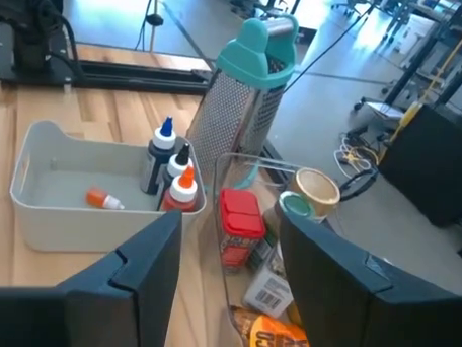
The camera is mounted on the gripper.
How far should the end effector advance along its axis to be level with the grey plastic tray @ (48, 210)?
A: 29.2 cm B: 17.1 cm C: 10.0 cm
B
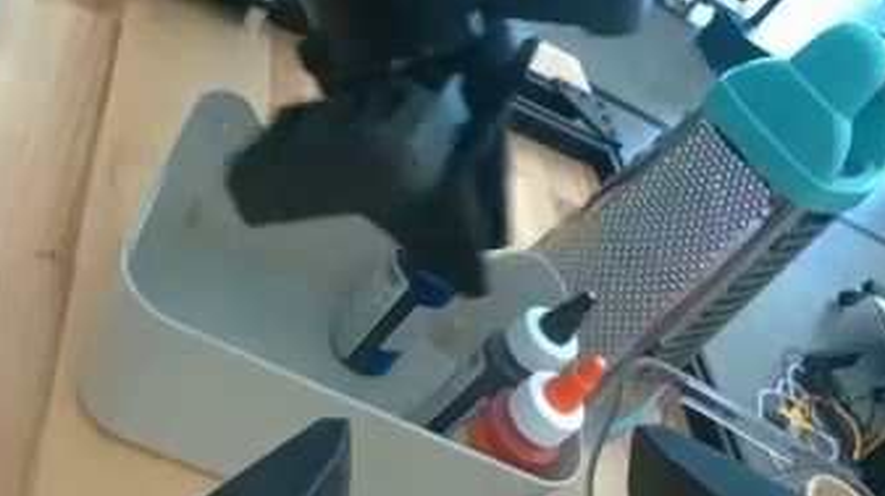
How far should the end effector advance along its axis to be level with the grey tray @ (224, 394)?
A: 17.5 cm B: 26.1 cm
A
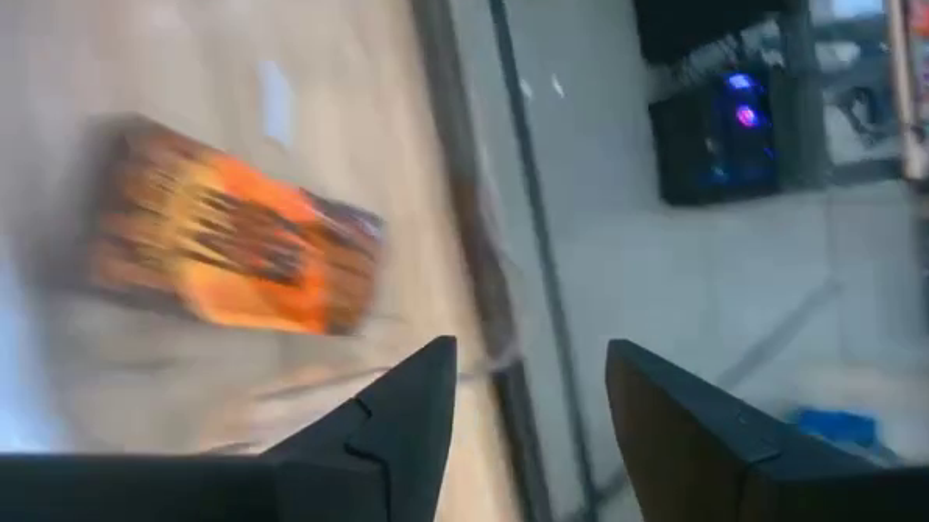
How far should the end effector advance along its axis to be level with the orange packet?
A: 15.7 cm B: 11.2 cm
B
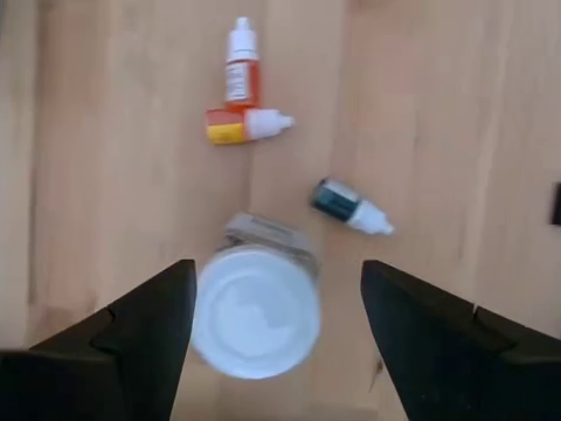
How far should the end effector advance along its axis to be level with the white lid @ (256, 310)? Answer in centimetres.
1.4 cm
